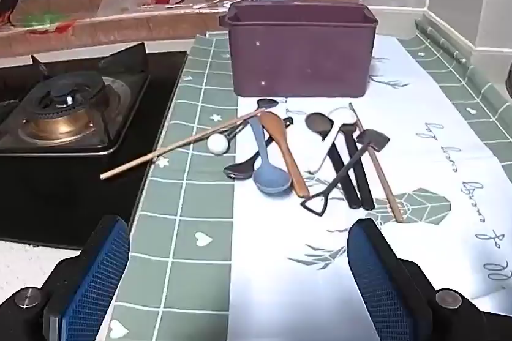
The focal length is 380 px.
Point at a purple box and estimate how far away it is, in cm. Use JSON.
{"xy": [291, 48], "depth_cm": 46.1}
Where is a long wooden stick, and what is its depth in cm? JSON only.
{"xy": [236, 120], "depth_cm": 43.6}
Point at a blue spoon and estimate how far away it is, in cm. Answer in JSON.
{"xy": [271, 178], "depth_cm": 35.8}
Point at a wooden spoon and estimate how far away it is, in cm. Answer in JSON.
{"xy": [274, 125], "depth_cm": 43.2}
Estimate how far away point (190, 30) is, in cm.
69.5
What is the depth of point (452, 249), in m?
0.271
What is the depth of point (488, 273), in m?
0.243
